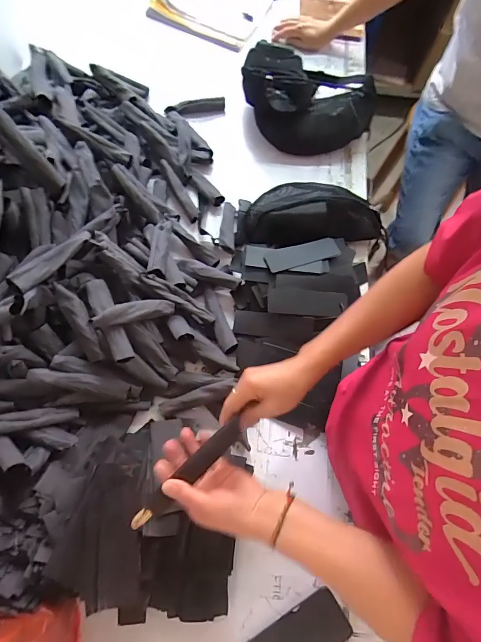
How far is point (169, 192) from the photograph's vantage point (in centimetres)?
86.0

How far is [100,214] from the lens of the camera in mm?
693

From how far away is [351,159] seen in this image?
0.902 meters

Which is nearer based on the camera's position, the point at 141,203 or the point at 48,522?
the point at 48,522

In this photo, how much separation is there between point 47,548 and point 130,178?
662mm

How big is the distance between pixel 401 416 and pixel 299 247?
0.475 metres

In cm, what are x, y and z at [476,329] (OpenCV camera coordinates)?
(17.7, 0.7, 26.4)

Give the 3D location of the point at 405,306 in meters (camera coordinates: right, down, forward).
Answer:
(0.203, -0.016, 0.437)

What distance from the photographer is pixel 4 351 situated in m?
0.555

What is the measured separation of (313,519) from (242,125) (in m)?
0.917

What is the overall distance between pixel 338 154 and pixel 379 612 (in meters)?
0.890

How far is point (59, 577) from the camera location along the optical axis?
0.478m

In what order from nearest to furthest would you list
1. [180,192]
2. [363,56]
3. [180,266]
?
1. [180,266]
2. [180,192]
3. [363,56]

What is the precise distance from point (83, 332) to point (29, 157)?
0.993ft

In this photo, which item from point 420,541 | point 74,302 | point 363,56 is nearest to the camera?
point 420,541

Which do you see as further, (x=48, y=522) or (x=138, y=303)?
(x=138, y=303)

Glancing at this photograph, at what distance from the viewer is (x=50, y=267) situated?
602 millimetres

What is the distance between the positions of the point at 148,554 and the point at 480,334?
1.746 ft

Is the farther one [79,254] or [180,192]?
[180,192]

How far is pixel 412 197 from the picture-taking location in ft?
3.505

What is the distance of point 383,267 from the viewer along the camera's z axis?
3.863ft

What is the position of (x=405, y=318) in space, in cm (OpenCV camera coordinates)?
(20.4, -0.1, 43.8)

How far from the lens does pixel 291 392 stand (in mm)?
455
